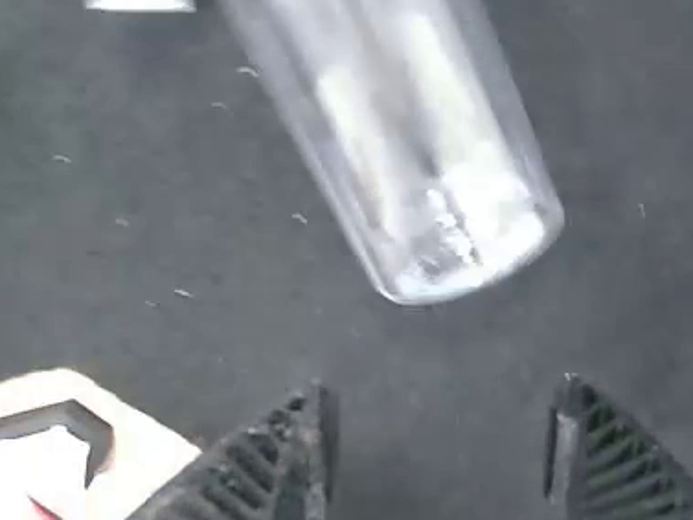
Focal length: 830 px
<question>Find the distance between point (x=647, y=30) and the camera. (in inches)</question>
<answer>Approximately 6.9 inches.</answer>
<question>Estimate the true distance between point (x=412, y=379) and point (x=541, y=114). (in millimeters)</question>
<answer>Best guess: 74 millimeters.</answer>
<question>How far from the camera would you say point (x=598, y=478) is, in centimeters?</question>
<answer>10.2 centimeters.</answer>
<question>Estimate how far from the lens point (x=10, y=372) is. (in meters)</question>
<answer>Roughly 0.215 meters from the viewpoint.</answer>
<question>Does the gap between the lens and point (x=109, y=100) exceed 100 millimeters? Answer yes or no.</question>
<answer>yes</answer>
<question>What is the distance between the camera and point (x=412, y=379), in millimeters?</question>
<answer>214 millimeters from the camera.</answer>
